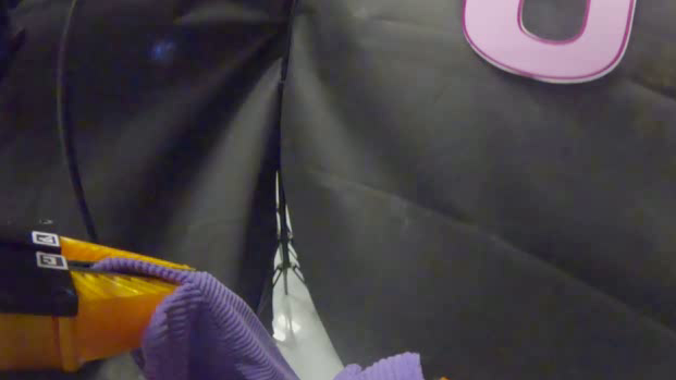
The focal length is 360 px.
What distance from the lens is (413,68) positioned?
53.4 cm

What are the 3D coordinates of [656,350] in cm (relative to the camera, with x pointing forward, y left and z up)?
(30.9, -48.1, -26.6)

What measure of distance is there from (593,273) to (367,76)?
1.706 ft

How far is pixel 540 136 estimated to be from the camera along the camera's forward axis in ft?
1.39

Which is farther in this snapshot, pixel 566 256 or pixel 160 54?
pixel 160 54

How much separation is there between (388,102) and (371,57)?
0.10 metres

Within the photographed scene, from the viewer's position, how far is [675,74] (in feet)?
0.88

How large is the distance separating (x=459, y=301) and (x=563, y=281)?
0.19 metres

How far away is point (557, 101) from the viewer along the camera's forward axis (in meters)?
0.40

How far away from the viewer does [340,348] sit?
798 millimetres

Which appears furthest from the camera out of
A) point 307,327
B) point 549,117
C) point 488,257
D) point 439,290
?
point 307,327

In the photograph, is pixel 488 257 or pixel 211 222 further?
pixel 211 222

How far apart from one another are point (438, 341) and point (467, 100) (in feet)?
1.64

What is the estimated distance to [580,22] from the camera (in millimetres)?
350

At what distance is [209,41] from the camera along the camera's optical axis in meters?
0.58

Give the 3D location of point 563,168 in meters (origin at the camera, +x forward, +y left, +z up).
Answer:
(0.407, -0.305, 0.045)

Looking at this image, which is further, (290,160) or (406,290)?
(290,160)

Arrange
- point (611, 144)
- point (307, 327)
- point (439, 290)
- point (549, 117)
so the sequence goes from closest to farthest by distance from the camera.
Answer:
1. point (611, 144)
2. point (549, 117)
3. point (439, 290)
4. point (307, 327)

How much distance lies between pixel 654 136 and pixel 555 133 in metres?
0.14

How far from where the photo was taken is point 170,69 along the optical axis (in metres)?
0.55

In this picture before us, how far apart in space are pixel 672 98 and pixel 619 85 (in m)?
0.08

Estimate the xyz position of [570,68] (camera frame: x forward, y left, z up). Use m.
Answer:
(0.377, -0.302, 0.209)

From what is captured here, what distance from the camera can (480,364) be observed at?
535 millimetres
